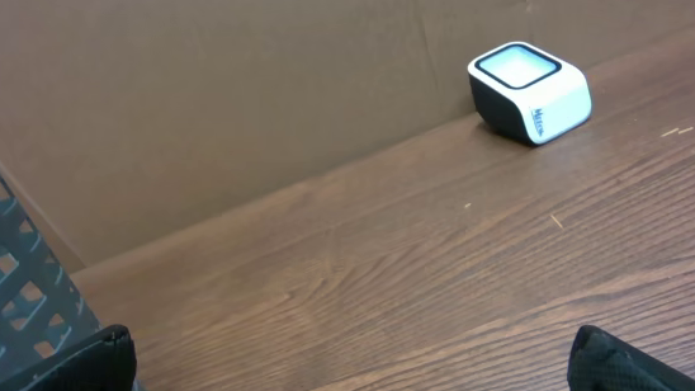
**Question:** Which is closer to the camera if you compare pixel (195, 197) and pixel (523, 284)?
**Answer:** pixel (523, 284)

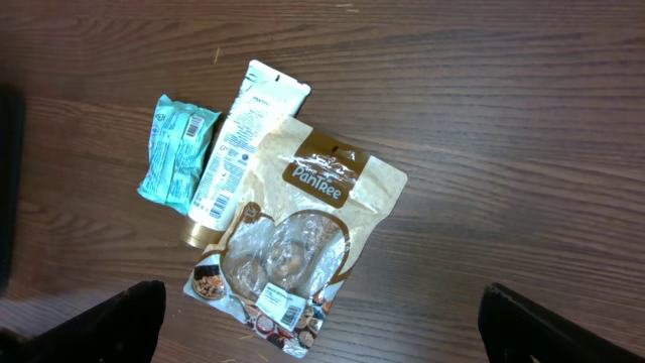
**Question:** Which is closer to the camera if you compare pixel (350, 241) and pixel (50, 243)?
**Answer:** pixel (350, 241)

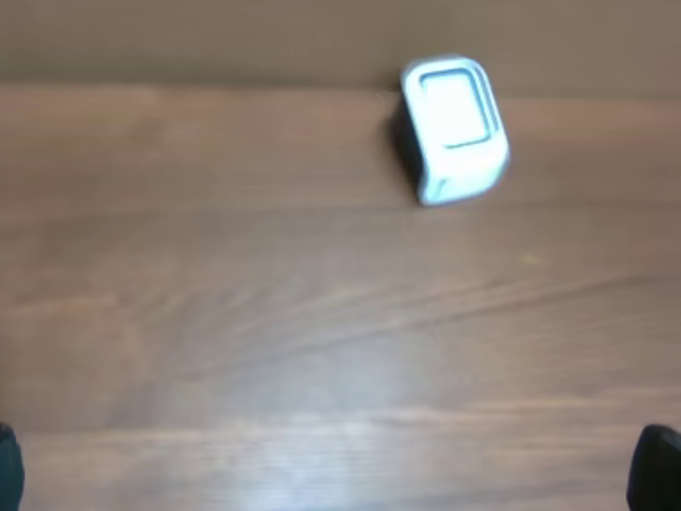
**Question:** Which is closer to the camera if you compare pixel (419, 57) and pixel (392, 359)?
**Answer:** pixel (392, 359)

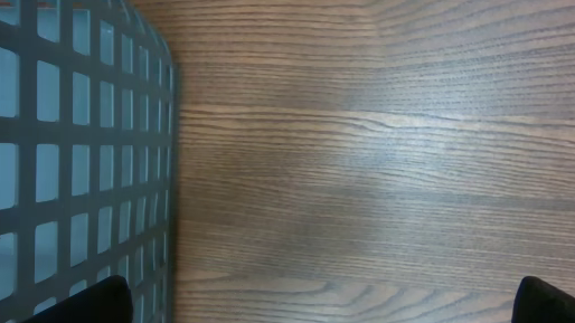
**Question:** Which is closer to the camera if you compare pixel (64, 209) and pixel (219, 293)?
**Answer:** pixel (64, 209)

